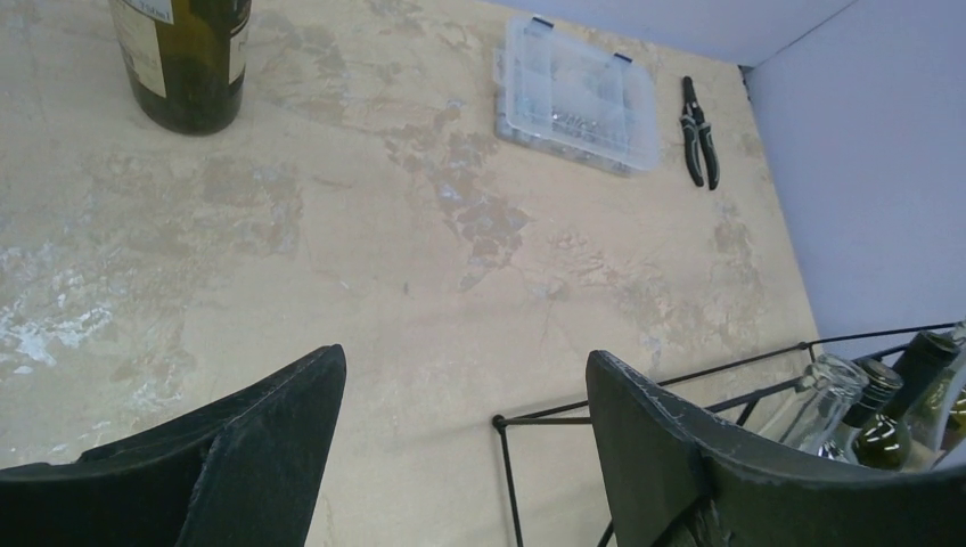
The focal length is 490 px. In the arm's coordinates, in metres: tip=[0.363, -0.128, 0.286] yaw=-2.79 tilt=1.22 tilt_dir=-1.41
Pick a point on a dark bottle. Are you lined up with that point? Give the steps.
Dark bottle: pixel (182, 37)
Going straight down, the gripper lands at: (314, 410)
Error right in the picture ~ -0.119 m
Error up in the picture ~ 0.196 m
Picture right, in the arm's axes = (cos(yaw), sin(yaw)) = (cos(-2.79), sin(-2.79)) = (-0.939, -0.344)
Picture up, in the arm's axes = (-sin(yaw), cos(yaw)) = (0.344, -0.939)
Move = error right * picture right + error up * picture up = -0.119 * (-0.939, -0.344) + 0.196 * (0.344, -0.939) = (0.179, -0.143) m
New position = tip + move = (0.363, -0.128) + (0.179, -0.143) = (0.542, -0.271) m
Length of the move = sqrt(0.179**2 + (-0.143)**2) = 0.229 m
Lined up (within 0.02 m)? 0.229 >= 0.02, so no
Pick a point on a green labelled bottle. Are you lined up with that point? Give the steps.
Green labelled bottle: pixel (883, 386)
Going straight down, the gripper lands at: (314, 410)
Error right in the picture ~ 0.354 m
Error up in the picture ~ 0.017 m
Picture right, in the arm's axes = (cos(yaw), sin(yaw)) = (cos(-2.79), sin(-2.79)) = (-0.939, -0.344)
Picture up, in the arm's axes = (-sin(yaw), cos(yaw)) = (0.344, -0.939)
Move = error right * picture right + error up * picture up = 0.354 * (-0.939, -0.344) + 0.017 * (0.344, -0.939) = (-0.327, -0.138) m
New position = tip + move = (0.363, -0.128) + (-0.327, -0.138) = (0.036, -0.266) m
Length of the move = sqrt((-0.327)**2 + (-0.138)**2) = 0.355 m
Lined up (within 0.02 m)? 0.355 >= 0.02, so no
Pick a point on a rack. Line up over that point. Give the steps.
Rack: pixel (545, 416)
Going straight down, the gripper lands at: (314, 410)
Error right in the picture ~ 0.212 m
Error up in the picture ~ 0.003 m
Picture right, in the arm's axes = (cos(yaw), sin(yaw)) = (cos(-2.79), sin(-2.79)) = (-0.939, -0.344)
Picture up, in the arm's axes = (-sin(yaw), cos(yaw)) = (0.344, -0.939)
Move = error right * picture right + error up * picture up = 0.212 * (-0.939, -0.344) + 0.003 * (0.344, -0.939) = (-0.198, -0.076) m
New position = tip + move = (0.363, -0.128) + (-0.198, -0.076) = (0.165, -0.204) m
Length of the move = sqrt((-0.198)**2 + (-0.076)**2) = 0.212 m
Lined up already (within 0.02 m)? 0.212 >= 0.02, so no
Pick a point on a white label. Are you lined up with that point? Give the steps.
White label: pixel (132, 23)
Going straight down, the gripper lands at: (314, 410)
Error right in the picture ~ -0.144 m
Error up in the picture ~ 0.198 m
Picture right, in the arm's axes = (cos(yaw), sin(yaw)) = (cos(-2.79), sin(-2.79)) = (-0.939, -0.344)
Picture up, in the arm's axes = (-sin(yaw), cos(yaw)) = (0.344, -0.939)
Move = error right * picture right + error up * picture up = -0.144 * (-0.939, -0.344) + 0.198 * (0.344, -0.939) = (0.203, -0.136) m
New position = tip + move = (0.363, -0.128) + (0.203, -0.136) = (0.566, -0.264) m
Length of the move = sqrt(0.203**2 + (-0.136)**2) = 0.244 m
Lined up (within 0.02 m)? 0.244 >= 0.02, so no
